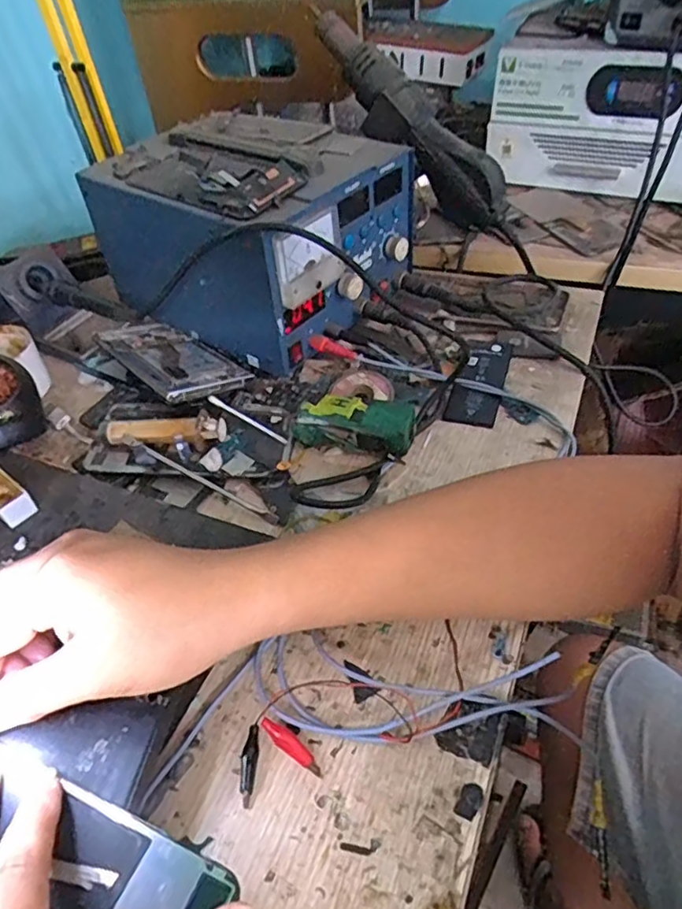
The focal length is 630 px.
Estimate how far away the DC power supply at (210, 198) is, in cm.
55.9
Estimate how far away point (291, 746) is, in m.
0.316
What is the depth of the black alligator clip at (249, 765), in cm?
31.5
